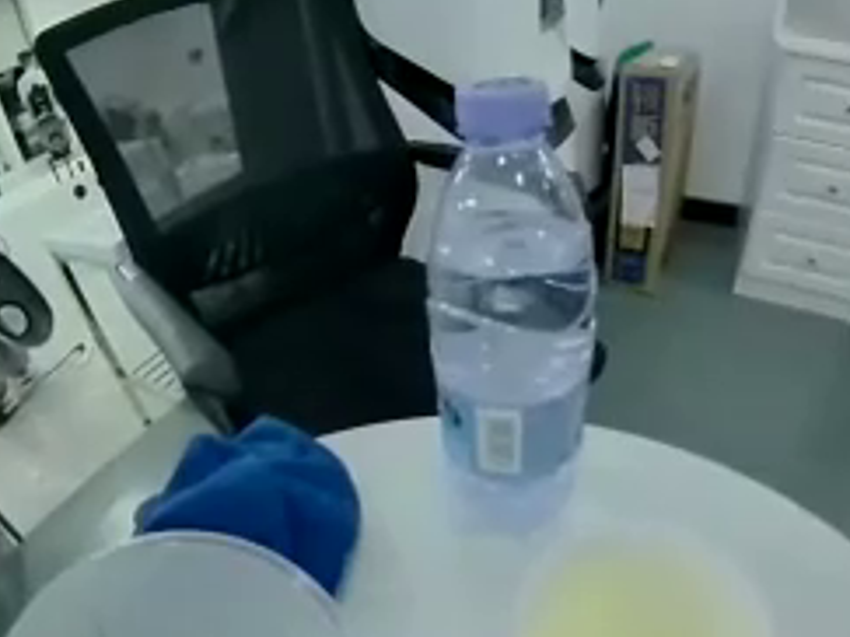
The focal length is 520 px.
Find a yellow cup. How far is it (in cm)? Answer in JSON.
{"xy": [648, 635], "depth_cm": 13.9}
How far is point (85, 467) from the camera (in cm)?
158.5
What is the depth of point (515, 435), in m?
0.209
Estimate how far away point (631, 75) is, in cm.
114.0
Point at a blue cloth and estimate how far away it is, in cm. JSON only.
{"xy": [253, 491], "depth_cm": 23.8}
